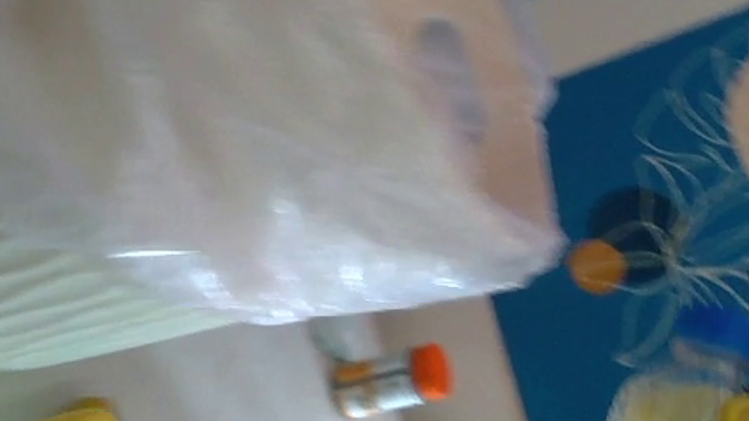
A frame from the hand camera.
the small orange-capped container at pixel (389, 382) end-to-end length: 11.6 cm.
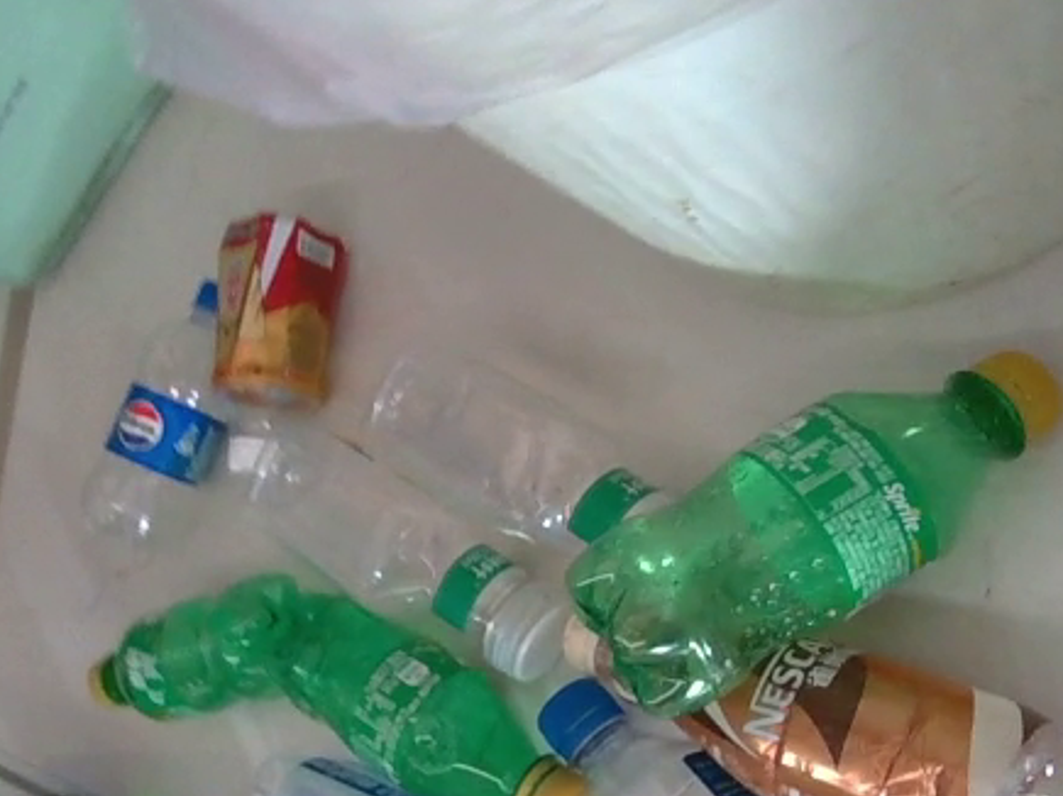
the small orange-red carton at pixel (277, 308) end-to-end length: 9.4 cm.
